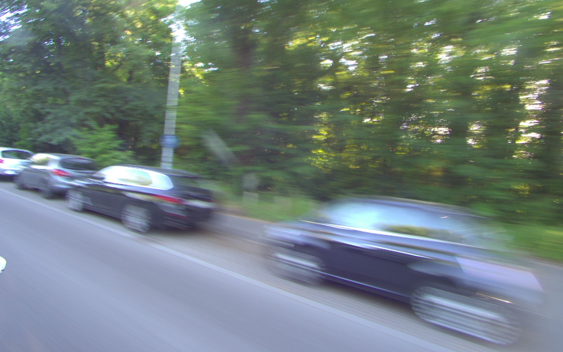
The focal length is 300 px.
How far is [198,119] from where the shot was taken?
463 inches

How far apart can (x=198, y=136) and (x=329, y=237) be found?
854 cm

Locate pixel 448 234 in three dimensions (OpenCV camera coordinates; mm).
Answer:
(2130, 719, 3754)

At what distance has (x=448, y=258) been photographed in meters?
3.60

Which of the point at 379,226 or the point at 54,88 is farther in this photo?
the point at 54,88

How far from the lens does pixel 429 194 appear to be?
1471 centimetres

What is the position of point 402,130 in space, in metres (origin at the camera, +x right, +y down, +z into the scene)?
(6.34, -2.27, 15.61)

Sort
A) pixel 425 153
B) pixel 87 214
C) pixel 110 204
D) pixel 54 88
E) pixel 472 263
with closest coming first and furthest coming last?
1. pixel 472 263
2. pixel 110 204
3. pixel 87 214
4. pixel 425 153
5. pixel 54 88

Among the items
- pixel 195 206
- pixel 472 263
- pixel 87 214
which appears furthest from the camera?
pixel 87 214

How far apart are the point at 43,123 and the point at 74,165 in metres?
17.0

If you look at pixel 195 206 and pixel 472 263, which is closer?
pixel 472 263

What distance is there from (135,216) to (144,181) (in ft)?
2.54

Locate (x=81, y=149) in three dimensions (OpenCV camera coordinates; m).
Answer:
(-11.80, -1.47, 17.82)

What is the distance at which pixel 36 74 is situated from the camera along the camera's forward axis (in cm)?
1889

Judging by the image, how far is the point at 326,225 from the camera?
14.7 ft

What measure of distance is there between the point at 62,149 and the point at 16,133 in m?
6.98

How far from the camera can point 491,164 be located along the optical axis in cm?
1390

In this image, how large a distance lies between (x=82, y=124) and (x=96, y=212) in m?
16.6

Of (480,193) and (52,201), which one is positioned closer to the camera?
(52,201)

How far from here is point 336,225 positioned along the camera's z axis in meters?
4.38

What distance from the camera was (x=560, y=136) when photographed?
15.6 meters

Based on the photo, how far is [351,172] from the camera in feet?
59.3

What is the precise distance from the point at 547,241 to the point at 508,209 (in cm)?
349
